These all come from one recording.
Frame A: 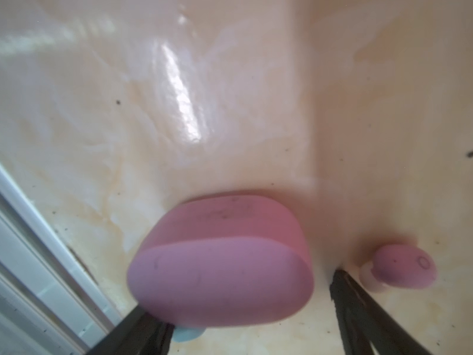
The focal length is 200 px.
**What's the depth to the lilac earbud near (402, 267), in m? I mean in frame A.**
0.072 meters

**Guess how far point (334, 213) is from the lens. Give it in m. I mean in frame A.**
0.076 meters

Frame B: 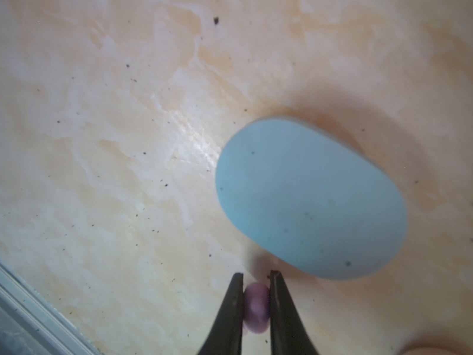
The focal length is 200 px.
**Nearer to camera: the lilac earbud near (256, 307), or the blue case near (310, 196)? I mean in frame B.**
the blue case

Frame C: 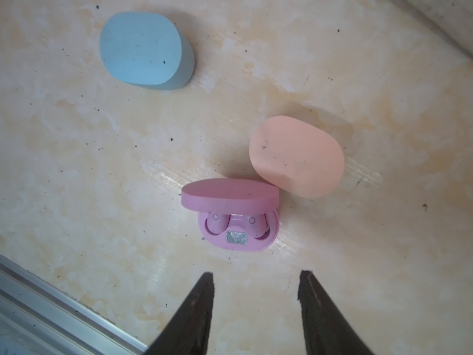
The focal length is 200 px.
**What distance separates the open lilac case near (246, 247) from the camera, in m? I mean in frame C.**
0.145 meters

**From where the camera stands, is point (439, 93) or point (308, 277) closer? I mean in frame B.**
point (439, 93)

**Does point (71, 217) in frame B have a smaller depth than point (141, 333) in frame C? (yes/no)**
yes

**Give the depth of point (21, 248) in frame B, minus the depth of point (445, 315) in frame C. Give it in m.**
0.037 meters

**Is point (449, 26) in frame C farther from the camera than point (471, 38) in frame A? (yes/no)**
yes

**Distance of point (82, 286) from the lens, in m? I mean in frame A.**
0.112 meters

